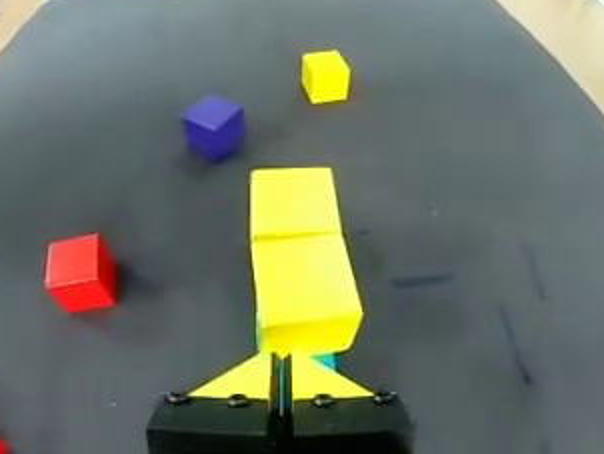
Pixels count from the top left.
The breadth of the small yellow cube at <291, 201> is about one inch.
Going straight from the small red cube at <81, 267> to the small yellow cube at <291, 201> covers five inches.
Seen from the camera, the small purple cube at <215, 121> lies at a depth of eleven inches.
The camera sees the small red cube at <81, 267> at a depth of eight inches.
